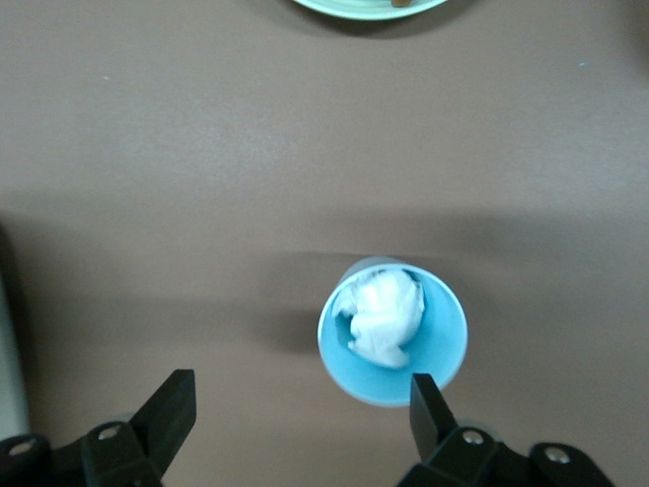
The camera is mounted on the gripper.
Relative to the end effector, the pale blue cup at <436, 350> falls on the right.
